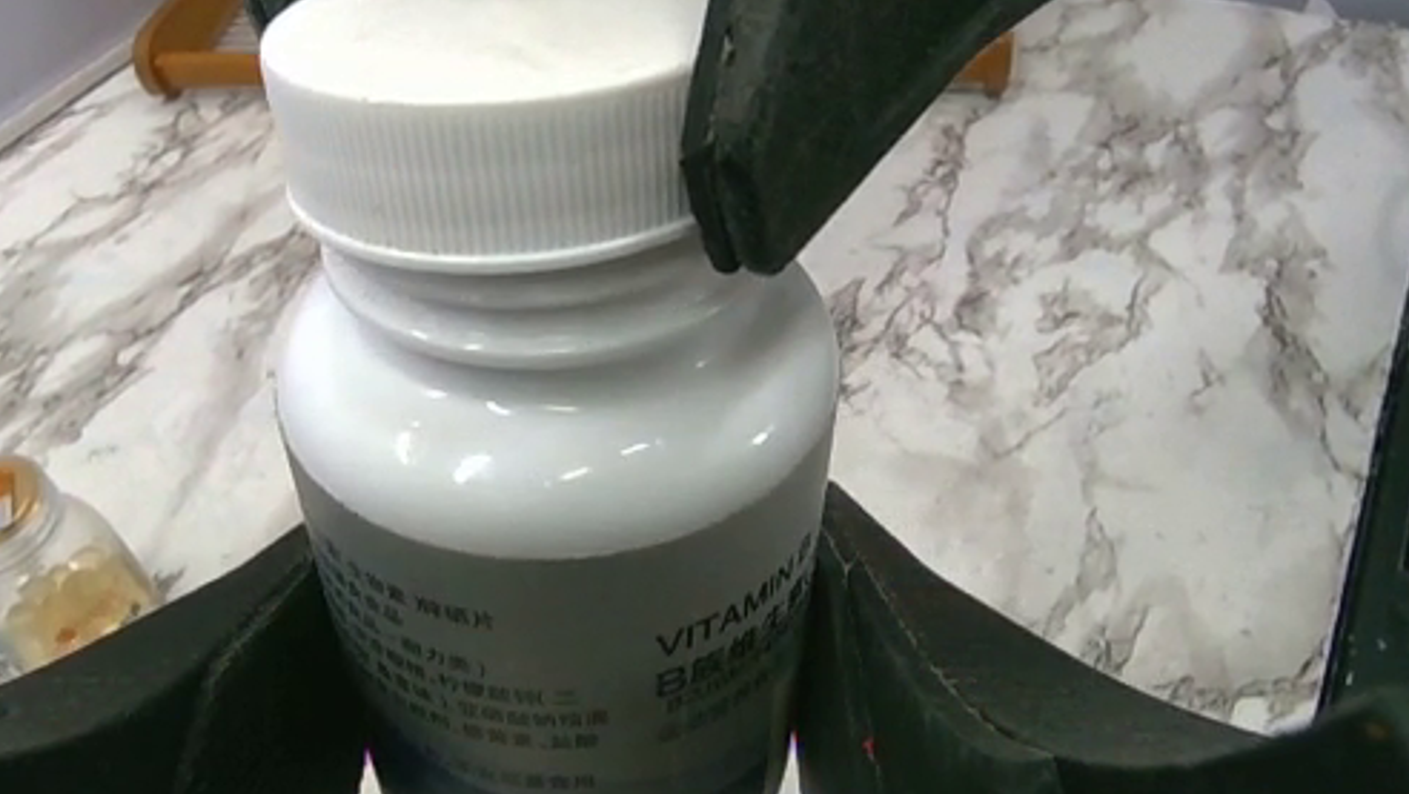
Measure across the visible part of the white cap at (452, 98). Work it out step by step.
Real span ~ 2.8 cm
Edge pixels: (270, 98), (683, 98)
Span in the image = 683 - 270 = 413 px
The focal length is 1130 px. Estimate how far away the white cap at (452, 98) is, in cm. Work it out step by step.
Depth = focal length * real span / span in the image = 1130 * 2.8 / 413 = 7.7 cm
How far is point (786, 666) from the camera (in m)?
0.109
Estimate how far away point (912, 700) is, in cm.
8.3
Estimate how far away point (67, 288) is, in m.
0.557
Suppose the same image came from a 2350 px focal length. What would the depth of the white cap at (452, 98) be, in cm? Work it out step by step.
Depth = focal length * real span / span in the image = 2350 * 2.8 / 413 = 15.9 cm
